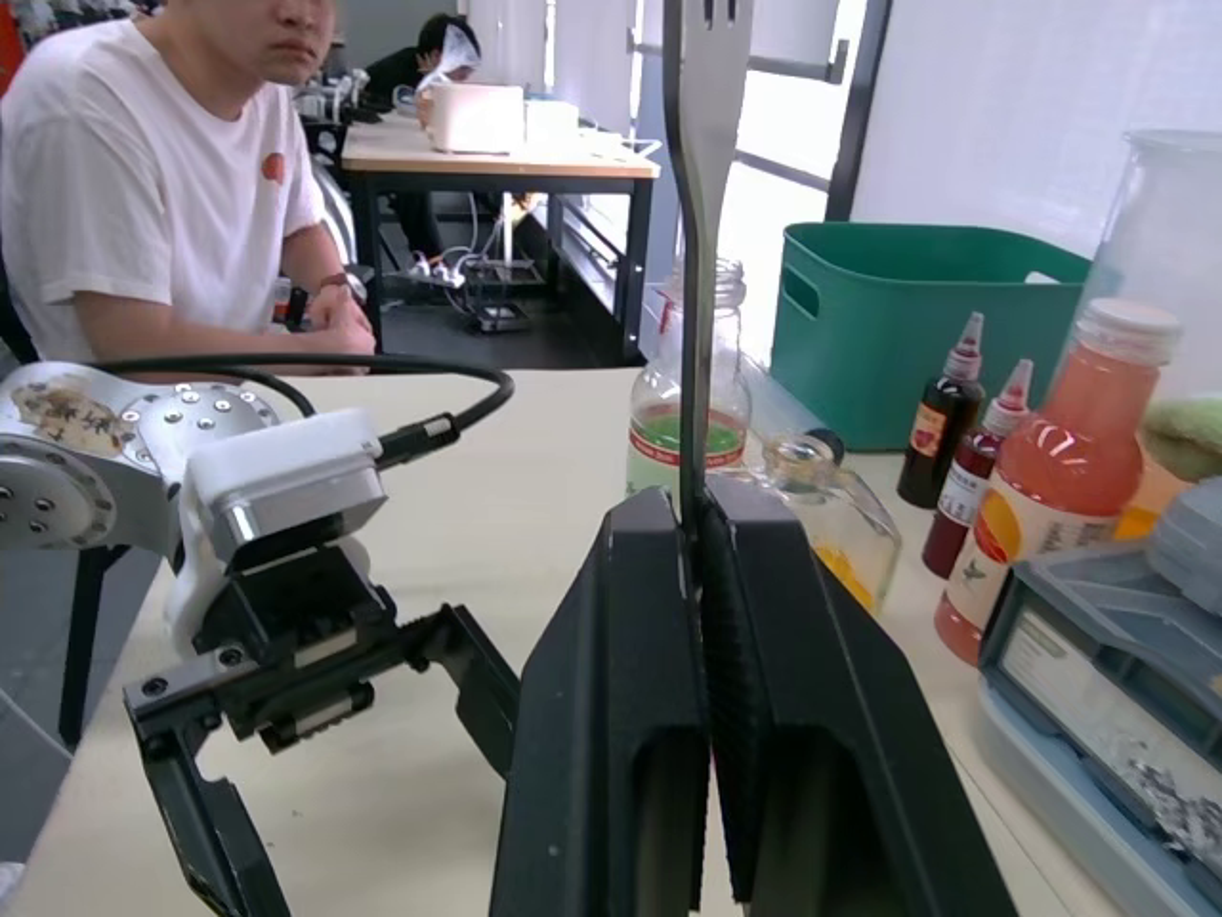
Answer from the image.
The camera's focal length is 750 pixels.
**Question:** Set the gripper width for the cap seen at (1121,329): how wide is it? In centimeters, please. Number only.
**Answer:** 2.5

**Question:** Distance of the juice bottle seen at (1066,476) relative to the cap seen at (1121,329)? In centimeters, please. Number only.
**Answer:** 7.1

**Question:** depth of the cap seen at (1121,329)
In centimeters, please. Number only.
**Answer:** 33.0

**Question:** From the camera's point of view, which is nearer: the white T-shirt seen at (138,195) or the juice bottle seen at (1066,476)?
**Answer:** juice bottle

